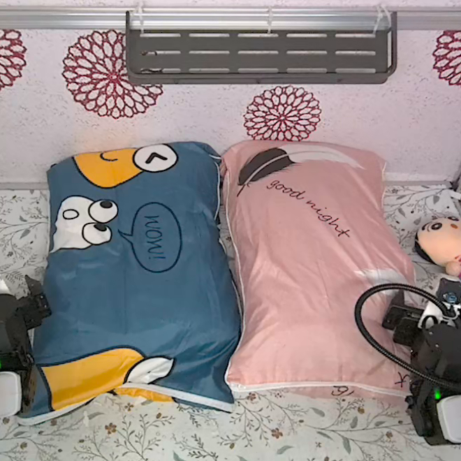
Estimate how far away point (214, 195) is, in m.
1.16
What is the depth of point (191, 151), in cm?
119.0
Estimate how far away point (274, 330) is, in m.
0.85
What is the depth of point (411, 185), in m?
1.25
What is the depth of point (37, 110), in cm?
111.9
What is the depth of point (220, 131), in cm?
118.6
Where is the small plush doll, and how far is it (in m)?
(447, 239), 1.038 m
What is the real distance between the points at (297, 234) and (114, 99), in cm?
48.2
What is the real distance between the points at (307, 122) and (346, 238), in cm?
33.5
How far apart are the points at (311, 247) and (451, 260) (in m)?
0.31
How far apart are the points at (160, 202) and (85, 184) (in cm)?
17.4
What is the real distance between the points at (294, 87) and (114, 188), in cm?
43.7
